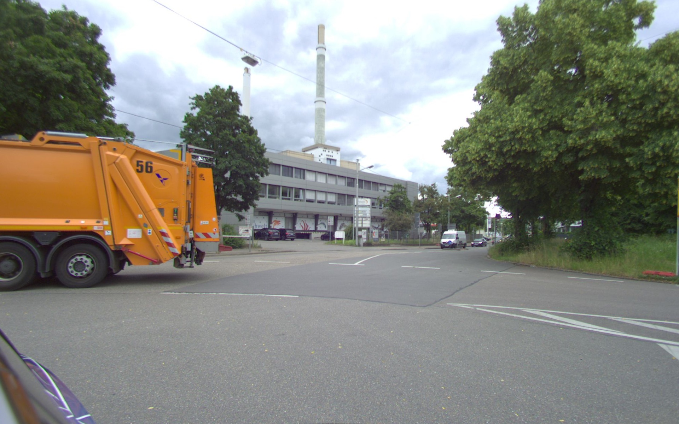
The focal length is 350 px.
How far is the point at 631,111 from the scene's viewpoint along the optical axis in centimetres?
1323

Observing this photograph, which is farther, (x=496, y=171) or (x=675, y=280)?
(x=496, y=171)

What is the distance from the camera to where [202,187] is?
8817 millimetres

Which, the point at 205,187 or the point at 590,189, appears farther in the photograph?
the point at 590,189

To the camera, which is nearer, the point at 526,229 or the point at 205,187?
the point at 205,187

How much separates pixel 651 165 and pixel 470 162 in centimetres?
712

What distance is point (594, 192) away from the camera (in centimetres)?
1699

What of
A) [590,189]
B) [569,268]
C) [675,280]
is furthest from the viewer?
[590,189]

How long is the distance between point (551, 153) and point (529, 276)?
5666 millimetres

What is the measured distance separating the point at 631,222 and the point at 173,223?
179 ft

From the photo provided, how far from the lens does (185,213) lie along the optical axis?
35.3ft

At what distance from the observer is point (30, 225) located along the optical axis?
779cm

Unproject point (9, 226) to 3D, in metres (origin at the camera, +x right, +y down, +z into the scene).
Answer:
(-6.81, 0.32, 7.40)

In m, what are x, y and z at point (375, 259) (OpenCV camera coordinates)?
(2.12, 2.45, 18.20)

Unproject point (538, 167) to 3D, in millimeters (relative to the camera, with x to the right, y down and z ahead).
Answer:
(8815, -1839, 15266)

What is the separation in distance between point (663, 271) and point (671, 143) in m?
4.30

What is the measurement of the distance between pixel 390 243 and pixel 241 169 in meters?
22.0

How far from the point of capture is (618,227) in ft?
52.0

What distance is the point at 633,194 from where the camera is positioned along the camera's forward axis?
638 inches

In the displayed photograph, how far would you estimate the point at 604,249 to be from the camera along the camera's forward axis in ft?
51.4

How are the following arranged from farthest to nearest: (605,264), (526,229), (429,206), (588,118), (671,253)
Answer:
(429,206), (526,229), (671,253), (605,264), (588,118)

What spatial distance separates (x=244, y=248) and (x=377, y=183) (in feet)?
204

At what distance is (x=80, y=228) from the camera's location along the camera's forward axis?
7838mm
